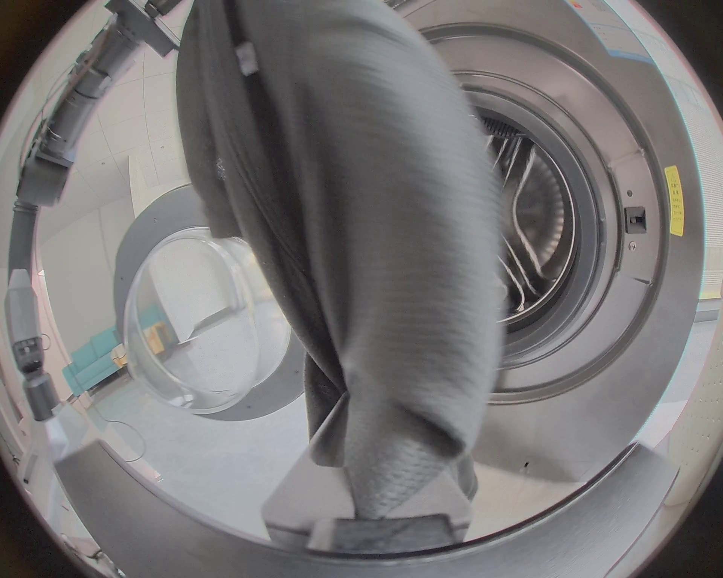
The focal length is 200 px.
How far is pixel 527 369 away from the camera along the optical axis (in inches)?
7.17

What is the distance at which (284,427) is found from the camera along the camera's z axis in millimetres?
570

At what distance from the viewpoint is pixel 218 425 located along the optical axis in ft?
1.986

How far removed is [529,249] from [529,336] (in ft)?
0.991

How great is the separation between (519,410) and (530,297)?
307mm

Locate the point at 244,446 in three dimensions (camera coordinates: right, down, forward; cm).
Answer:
(-41.9, 55.6, 50.6)

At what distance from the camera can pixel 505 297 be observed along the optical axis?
44.3 centimetres

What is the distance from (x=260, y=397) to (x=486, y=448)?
0.447m

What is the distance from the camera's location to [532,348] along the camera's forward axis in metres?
0.172

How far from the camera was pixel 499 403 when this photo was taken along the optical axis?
0.220 meters

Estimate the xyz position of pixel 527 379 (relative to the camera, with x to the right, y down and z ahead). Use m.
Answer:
(0.203, 0.112, 0.186)

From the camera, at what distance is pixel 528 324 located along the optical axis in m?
0.207

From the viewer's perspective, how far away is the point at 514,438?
0.219 metres

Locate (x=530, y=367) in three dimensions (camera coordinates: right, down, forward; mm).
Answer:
(197, 94, 180)

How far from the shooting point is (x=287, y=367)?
1.085ft

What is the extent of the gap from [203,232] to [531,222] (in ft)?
2.088
